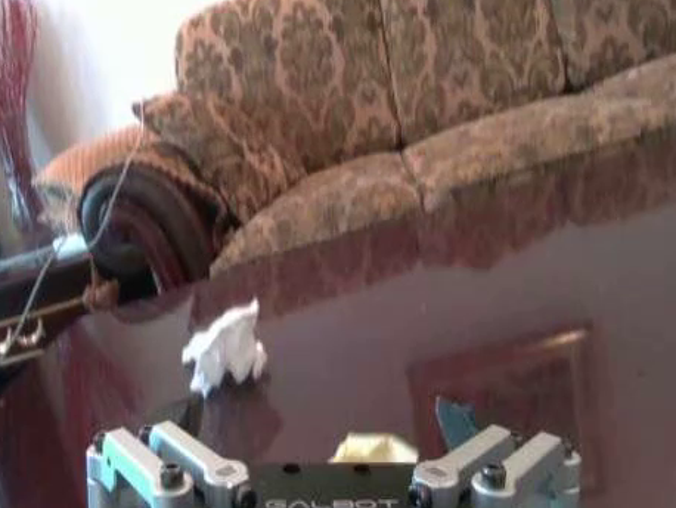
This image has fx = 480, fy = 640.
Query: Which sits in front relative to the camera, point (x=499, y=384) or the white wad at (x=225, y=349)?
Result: Point (x=499, y=384)
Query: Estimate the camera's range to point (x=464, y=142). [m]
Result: 1.278 metres
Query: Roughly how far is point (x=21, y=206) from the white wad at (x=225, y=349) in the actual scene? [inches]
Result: 74.1 inches
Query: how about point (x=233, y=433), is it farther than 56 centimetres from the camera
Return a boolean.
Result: False
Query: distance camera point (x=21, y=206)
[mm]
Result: 1844 millimetres
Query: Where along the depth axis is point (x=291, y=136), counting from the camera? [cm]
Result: 159.9 centimetres
